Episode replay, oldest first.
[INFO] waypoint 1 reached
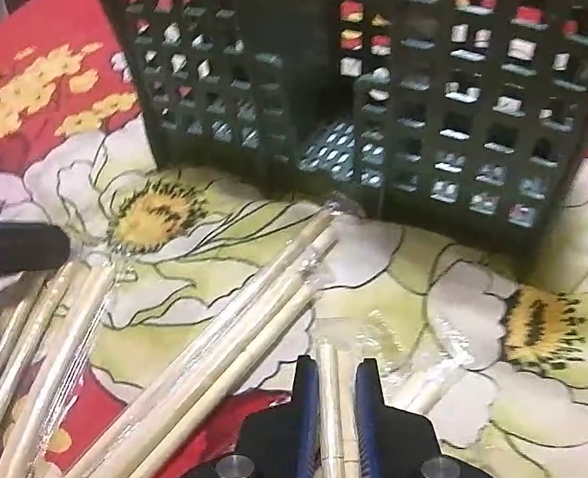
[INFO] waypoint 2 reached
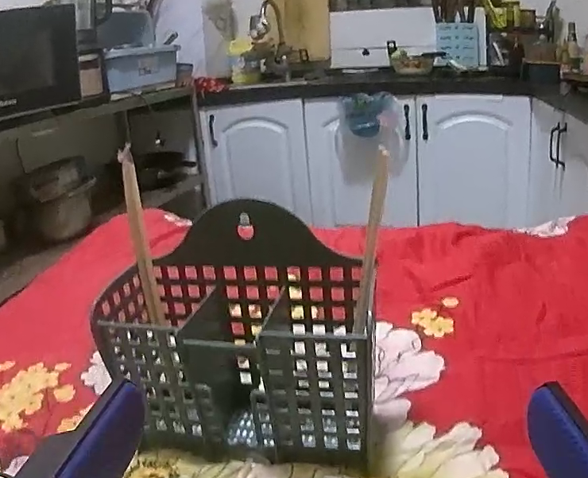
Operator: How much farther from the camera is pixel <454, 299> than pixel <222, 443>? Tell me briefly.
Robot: I'd say 15.5 centimetres.
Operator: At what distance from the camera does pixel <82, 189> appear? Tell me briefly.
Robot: About 126.2 centimetres from the camera.
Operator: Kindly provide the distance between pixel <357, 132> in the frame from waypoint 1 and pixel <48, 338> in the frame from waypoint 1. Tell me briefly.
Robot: Around 13.3 centimetres.
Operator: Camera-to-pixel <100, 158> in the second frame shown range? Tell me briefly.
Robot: Somewhere near 183.0 centimetres.
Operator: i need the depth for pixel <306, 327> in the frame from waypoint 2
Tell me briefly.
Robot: Roughly 33.2 centimetres.
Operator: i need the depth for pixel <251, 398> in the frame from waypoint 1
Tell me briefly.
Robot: It's 14.4 centimetres away.
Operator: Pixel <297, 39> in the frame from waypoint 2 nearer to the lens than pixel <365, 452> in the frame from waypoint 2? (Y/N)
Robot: N
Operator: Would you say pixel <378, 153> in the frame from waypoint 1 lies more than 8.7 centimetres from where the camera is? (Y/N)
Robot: Y
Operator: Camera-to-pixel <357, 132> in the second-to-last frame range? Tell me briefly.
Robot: 15.8 centimetres.
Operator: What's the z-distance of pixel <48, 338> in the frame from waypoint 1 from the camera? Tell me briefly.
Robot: Maybe 16.3 centimetres.
